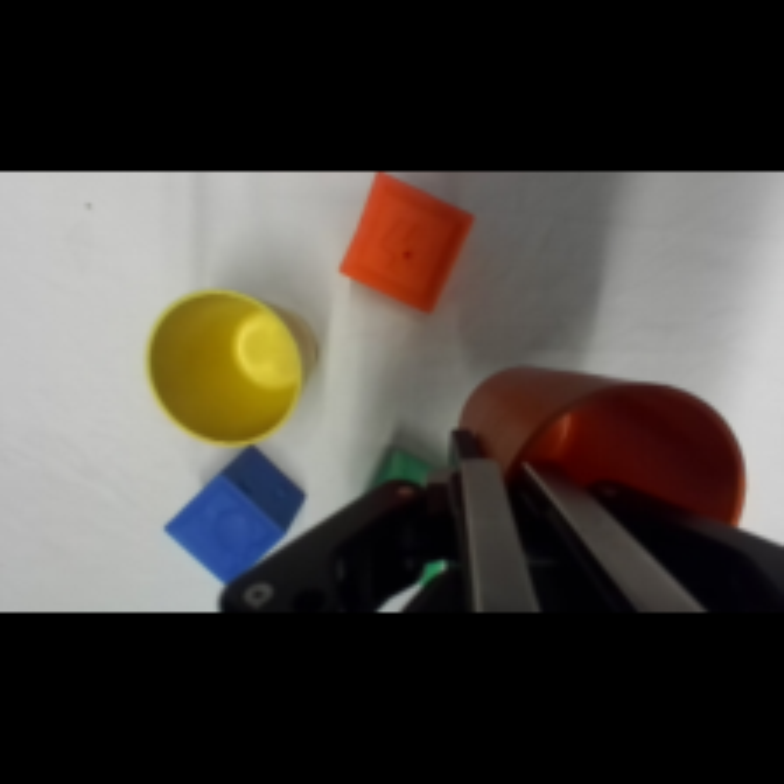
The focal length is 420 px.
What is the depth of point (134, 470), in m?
0.310
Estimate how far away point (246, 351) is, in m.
0.284
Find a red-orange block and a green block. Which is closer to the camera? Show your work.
Red-orange block: pixel (407, 243), depth ~ 22.1 cm
Green block: pixel (407, 467), depth ~ 27.4 cm
Depths: 22.1 < 27.4
Closer to the camera: red-orange block
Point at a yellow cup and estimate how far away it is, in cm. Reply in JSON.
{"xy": [225, 365], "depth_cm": 27.5}
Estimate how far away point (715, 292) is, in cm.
26.4
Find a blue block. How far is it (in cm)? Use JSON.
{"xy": [236, 512], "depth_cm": 25.9}
